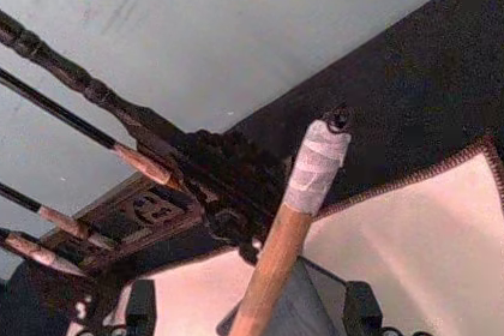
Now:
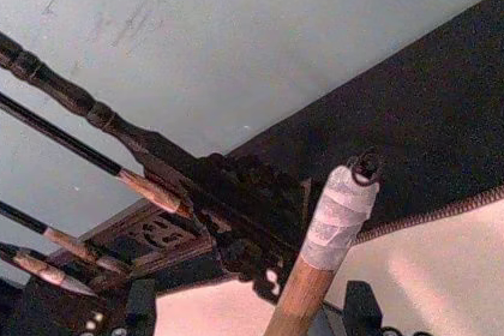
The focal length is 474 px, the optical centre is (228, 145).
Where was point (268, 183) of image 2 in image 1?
[251, 158]
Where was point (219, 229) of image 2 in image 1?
[207, 198]
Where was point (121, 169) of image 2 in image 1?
[116, 143]
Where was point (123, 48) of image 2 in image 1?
[110, 37]
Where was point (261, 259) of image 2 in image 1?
[246, 228]
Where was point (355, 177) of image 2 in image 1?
[330, 127]
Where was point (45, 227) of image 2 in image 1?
[38, 205]
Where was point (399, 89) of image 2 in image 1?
[372, 73]
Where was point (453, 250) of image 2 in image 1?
[419, 211]
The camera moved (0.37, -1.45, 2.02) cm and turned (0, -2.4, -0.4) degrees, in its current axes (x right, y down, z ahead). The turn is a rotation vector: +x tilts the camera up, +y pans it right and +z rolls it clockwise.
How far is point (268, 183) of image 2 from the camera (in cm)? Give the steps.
Same point in image 1: (251, 158)
Lens distortion: small
Corrected for the turn = (251, 158) rotated by (0, 2.4, 0.4) degrees = (271, 158)
Shift in y = 158 - 183 = -25 px
Pixels from centre = 158 - 145 = 13 px
Depth = (focal length × move down - pixels from centre × move ahead) / shift = (474 × (-1.45) - 13 × 2.02) / (-25) = (-687.3 - 26.26) / (-25) = -713.56 / (-25) = 28.5 cm
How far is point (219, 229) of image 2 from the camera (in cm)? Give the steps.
Same point in image 1: (207, 198)
Lens distortion: small
Corrected for the turn = (207, 198) rotated by (0, 2.4, 0.4) degrees = (226, 198)
Shift in y = 198 - 229 = -31 px
Pixels from centre = 198 - 145 = 53 px
Depth = (focal length × move down - pixels from centre × move ahead) / shift = (474 × (-1.45) - 53 × 2.02) / (-31) = (-687.3 - 107.06) / (-31) = -794.36 / (-31) = 25.6 cm
